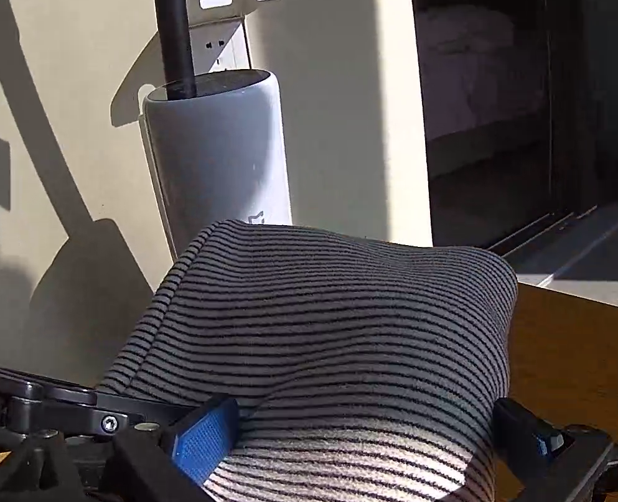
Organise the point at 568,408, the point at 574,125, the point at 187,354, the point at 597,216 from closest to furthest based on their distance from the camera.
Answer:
the point at 187,354 → the point at 568,408 → the point at 574,125 → the point at 597,216

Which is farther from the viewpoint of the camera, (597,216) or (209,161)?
(597,216)

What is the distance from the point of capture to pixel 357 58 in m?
0.653

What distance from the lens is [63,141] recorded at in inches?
18.34

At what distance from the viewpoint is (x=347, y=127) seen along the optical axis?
680 mm

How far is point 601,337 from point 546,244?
1202 millimetres

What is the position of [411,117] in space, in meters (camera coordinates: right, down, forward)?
(0.167, -0.226, 0.741)

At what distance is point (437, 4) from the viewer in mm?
1474

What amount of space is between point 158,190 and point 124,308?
0.242 meters

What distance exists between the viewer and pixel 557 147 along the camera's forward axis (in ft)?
4.255

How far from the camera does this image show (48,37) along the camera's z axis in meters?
0.418

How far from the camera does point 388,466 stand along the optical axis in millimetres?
105

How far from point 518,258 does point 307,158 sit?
839mm

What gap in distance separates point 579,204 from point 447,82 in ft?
2.198

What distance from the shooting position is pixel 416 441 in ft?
0.352

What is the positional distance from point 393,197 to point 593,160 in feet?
3.228

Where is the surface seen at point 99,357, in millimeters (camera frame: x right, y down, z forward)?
(-278, 133, 552)

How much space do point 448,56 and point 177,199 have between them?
1.540m

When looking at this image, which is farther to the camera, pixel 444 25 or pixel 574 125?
pixel 444 25

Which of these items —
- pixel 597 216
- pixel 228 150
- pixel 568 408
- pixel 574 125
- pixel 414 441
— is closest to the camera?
pixel 414 441

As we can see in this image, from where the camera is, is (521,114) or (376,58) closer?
(376,58)

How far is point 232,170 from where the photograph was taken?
0.329m

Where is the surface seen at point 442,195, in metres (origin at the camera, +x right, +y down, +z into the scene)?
(0.489, -0.211, 1.661)
